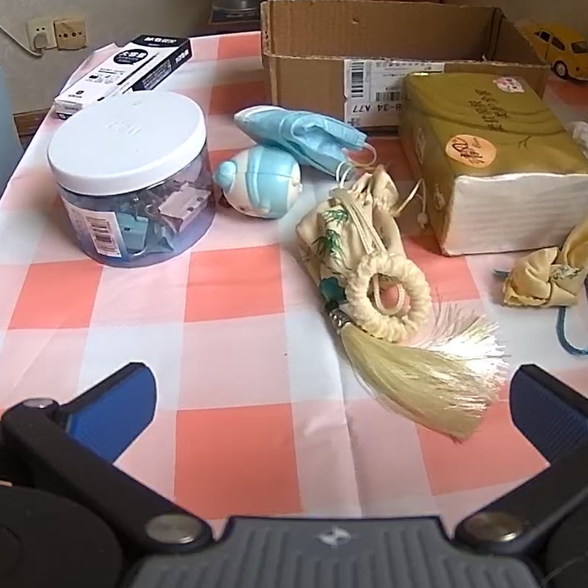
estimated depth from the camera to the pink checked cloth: 24 cm.
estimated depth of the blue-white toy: 32 cm.
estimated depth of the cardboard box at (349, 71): 38 cm.
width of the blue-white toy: 5 cm.
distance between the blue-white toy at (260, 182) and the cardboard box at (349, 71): 12 cm.
